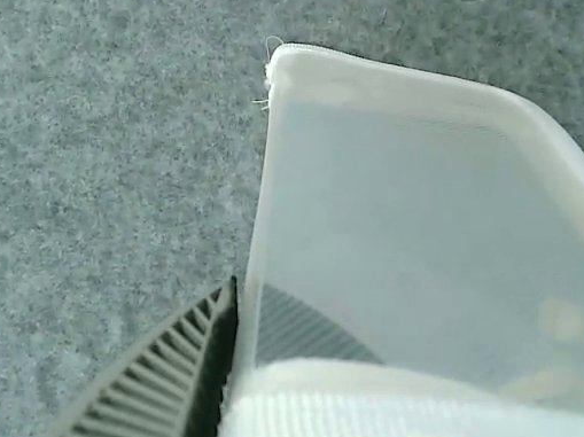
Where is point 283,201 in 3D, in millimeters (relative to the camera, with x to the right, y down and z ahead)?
(-3, -6, 182)

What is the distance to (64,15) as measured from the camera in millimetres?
250

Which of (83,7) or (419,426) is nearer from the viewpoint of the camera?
(419,426)

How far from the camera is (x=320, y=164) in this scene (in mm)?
188

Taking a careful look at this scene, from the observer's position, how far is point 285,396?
7.2 centimetres

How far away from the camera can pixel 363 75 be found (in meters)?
0.214

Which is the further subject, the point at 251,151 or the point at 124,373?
the point at 251,151

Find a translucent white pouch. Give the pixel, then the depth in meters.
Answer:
(423,234), 0.184 meters

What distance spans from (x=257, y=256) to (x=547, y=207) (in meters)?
0.111

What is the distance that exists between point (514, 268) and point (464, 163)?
1.68 inches

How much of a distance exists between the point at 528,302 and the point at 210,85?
0.169 m

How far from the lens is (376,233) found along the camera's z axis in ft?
0.595

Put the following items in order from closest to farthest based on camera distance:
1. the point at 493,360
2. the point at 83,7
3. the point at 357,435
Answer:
the point at 357,435 < the point at 493,360 < the point at 83,7

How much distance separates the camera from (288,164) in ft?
0.616

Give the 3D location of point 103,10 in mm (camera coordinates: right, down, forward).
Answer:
(-90, -99, 250)

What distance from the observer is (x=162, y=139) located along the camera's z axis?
252mm

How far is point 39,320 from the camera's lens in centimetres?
25.4

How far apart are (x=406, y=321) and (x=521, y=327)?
41 mm
